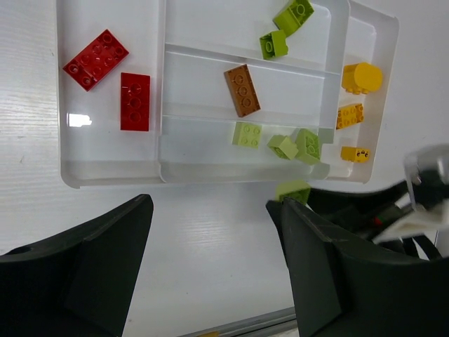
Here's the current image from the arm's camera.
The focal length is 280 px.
If someone pokes the left side of the yellow brick at 358,154 from the camera's perspective, does it slide closer or farther with respect to the square lime brick at 247,133?
(1) closer
(2) farther
Answer: (2)
If the yellow brick at 358,154 slid into the square lime brick at 247,133, which way would the square lime brick at 247,133 get knocked from the camera's view, left or right?
(1) left
(2) right
Answer: (1)
